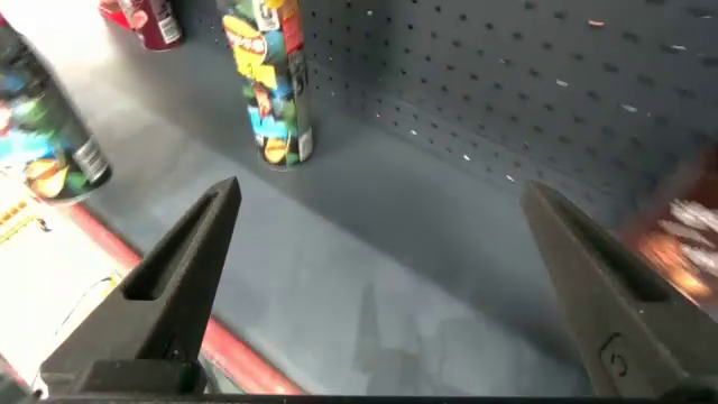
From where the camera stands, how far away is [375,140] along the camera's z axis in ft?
1.535

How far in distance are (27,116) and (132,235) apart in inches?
5.64

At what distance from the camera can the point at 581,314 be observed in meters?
0.091

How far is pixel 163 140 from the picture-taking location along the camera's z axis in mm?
464

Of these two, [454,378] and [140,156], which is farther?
[140,156]

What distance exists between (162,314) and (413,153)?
40.6 cm

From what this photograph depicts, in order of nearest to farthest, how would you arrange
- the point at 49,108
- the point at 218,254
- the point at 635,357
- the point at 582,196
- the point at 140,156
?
1. the point at 635,357
2. the point at 218,254
3. the point at 49,108
4. the point at 582,196
5. the point at 140,156

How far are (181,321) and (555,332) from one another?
34.6 centimetres

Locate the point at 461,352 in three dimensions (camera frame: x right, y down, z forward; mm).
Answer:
(92, 133, 321)

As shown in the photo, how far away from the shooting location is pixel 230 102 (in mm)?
505

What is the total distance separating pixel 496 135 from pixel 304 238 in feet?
0.763

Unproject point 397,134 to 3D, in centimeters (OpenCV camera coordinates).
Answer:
(5.2, -8.6, 47.1)

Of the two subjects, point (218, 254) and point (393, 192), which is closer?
point (218, 254)

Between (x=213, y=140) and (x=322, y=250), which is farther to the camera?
(x=213, y=140)

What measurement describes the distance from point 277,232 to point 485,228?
0.222m

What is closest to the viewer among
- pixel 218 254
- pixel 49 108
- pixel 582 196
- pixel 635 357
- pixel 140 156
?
pixel 635 357

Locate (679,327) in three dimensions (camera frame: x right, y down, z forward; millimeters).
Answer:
(62, 24, 70)

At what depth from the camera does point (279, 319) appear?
336 mm

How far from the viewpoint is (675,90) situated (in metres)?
0.279

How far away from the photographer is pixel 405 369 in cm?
31.3

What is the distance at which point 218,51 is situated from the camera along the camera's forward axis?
1.874ft

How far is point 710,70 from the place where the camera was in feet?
0.855
